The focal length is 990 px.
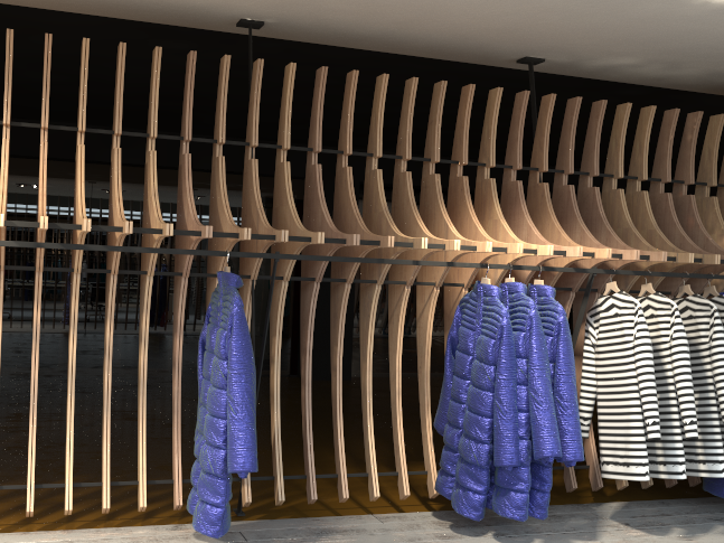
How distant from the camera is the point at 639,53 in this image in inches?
237

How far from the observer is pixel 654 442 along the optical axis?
547 centimetres

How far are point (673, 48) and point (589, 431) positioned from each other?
233 cm

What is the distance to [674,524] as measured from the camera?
559cm

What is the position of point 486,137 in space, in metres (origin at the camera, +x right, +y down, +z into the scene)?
(0.76, -0.82, 6.06)

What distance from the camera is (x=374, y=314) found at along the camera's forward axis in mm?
5752

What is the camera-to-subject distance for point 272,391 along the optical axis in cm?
562

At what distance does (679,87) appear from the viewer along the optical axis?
277 inches

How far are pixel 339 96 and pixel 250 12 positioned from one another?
329cm

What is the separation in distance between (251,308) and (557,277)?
6.06ft

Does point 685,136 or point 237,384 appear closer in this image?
point 237,384

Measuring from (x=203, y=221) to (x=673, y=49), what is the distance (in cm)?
748

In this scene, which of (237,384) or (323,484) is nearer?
(237,384)

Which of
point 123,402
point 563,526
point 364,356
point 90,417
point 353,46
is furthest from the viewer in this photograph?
point 123,402

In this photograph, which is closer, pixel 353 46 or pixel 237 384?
pixel 237 384

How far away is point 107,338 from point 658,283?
3.34 metres

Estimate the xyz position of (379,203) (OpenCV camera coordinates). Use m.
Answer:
(0.10, -0.39, 5.67)

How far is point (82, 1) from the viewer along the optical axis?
216 inches

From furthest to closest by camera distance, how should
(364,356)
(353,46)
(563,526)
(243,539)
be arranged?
(353,46), (364,356), (563,526), (243,539)

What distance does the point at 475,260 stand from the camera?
18.8 feet

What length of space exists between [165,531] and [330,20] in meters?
2.91

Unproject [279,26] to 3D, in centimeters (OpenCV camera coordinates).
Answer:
(-48, -143, 582)

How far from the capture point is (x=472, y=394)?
5.19 metres
